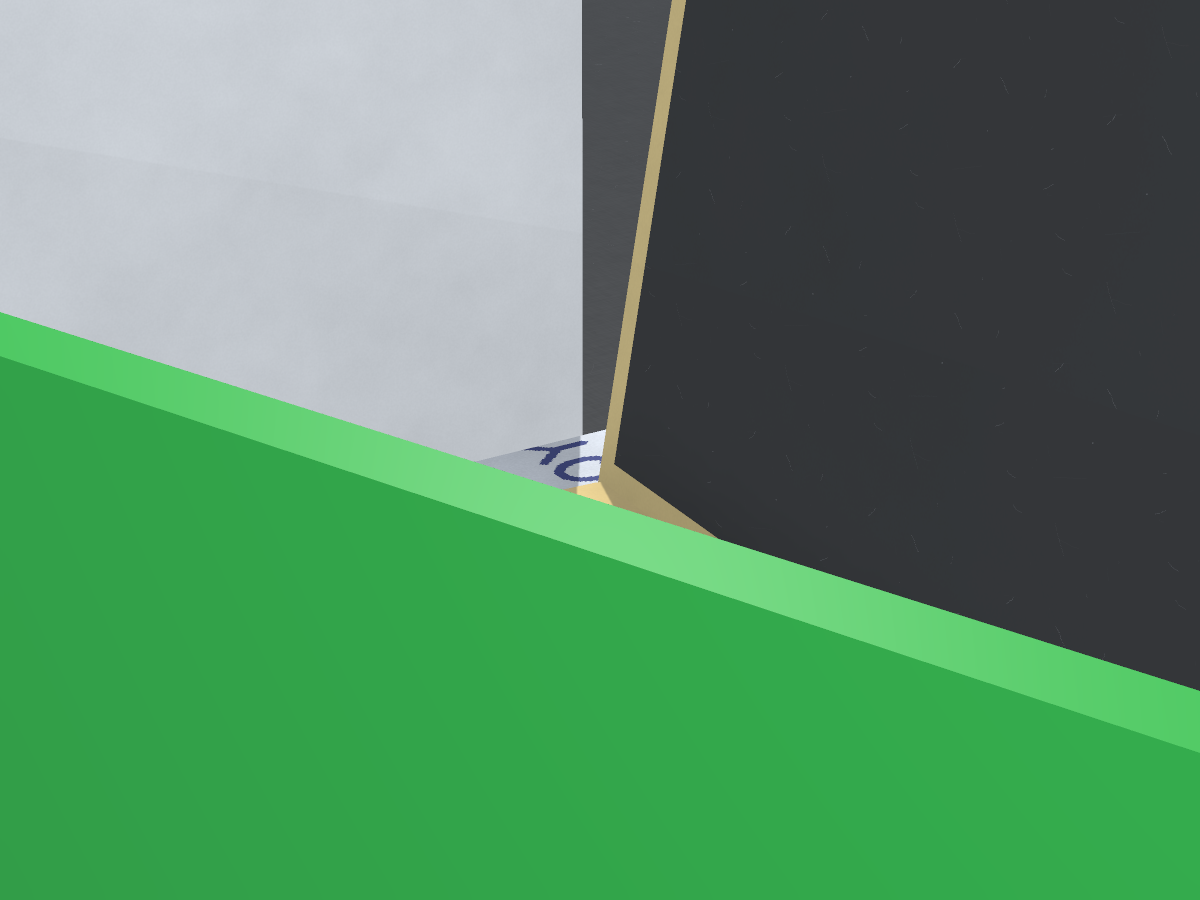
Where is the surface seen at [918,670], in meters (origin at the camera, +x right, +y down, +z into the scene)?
(0.035, 0.024, 0.281)

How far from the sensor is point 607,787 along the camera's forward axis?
317 millimetres

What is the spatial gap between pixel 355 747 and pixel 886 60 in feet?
1.323

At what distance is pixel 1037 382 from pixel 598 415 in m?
2.756

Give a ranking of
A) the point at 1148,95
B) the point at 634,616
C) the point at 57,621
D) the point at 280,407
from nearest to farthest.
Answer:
the point at 634,616, the point at 280,407, the point at 57,621, the point at 1148,95

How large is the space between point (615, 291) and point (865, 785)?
11.769 ft

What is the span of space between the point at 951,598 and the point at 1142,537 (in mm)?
78

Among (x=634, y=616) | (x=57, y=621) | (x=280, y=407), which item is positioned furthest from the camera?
(x=57, y=621)

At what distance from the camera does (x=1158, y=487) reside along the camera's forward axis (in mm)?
614

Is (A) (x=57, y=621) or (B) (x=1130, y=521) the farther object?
(B) (x=1130, y=521)

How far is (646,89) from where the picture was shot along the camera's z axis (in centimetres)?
496.5

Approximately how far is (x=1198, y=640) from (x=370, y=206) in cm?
37.9

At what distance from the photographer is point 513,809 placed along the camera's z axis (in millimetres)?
328

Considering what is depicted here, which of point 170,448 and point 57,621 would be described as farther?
point 57,621

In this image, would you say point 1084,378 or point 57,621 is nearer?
point 57,621

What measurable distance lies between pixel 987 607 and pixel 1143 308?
0.098 meters

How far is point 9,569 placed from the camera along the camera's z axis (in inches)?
15.01

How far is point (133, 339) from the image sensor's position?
0.850m

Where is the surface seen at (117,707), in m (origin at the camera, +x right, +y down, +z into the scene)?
(-0.071, 0.038, 0.375)

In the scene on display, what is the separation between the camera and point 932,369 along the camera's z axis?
27.13 inches

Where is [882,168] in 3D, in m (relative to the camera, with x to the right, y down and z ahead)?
(0.078, -0.078, 0.706)

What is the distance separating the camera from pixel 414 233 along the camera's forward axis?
89.7cm

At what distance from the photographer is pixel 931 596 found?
693mm
